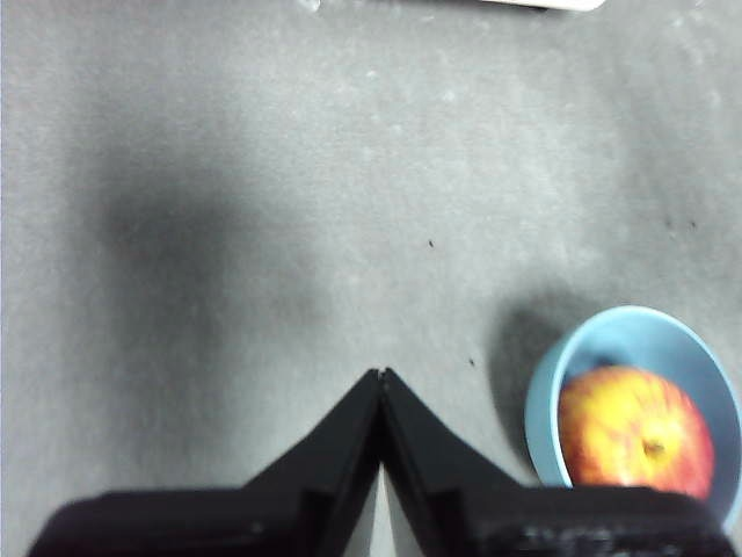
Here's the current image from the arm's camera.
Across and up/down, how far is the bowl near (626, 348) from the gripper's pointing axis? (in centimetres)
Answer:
13.9 centimetres to the right / 7.1 centimetres down
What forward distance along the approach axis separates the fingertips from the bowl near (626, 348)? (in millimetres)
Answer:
around 162 millimetres
